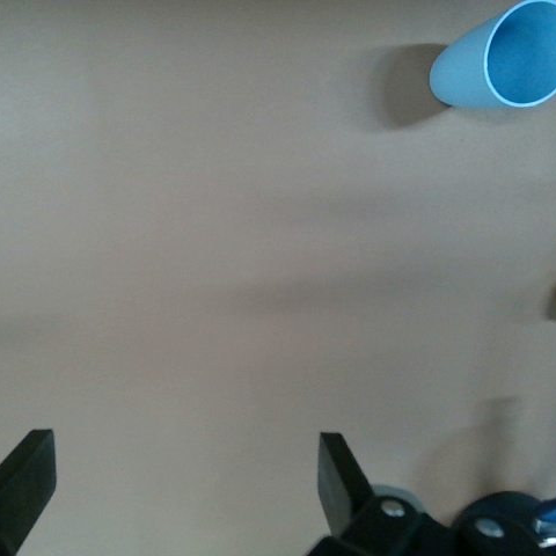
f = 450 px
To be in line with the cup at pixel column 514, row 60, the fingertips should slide twenty-eight centimetres to the right.
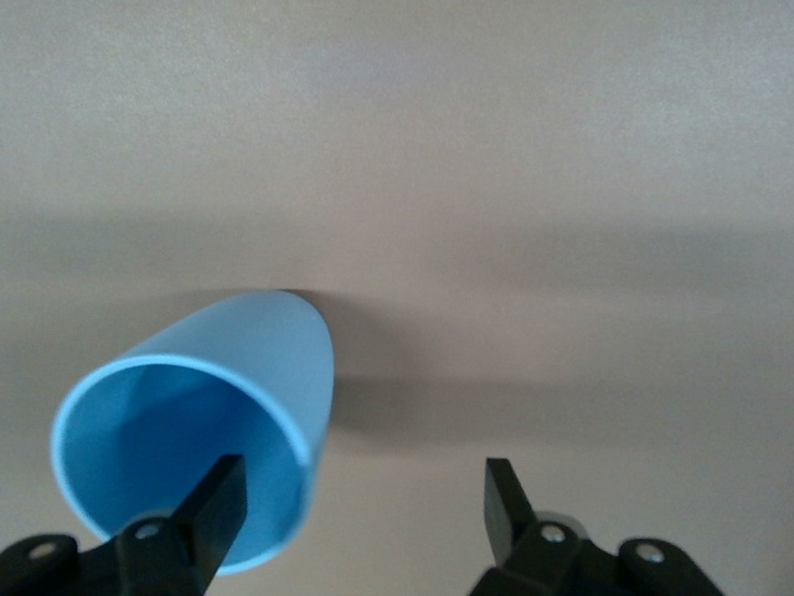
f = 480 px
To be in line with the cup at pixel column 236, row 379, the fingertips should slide three centimetres to the left.
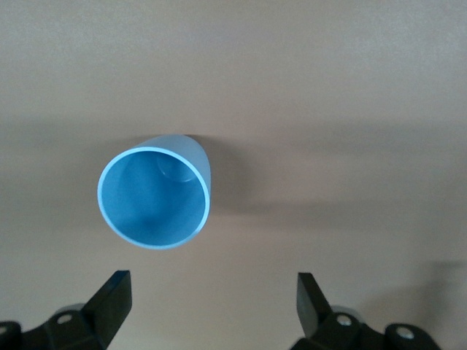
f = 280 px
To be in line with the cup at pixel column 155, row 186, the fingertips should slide seven centimetres to the left.
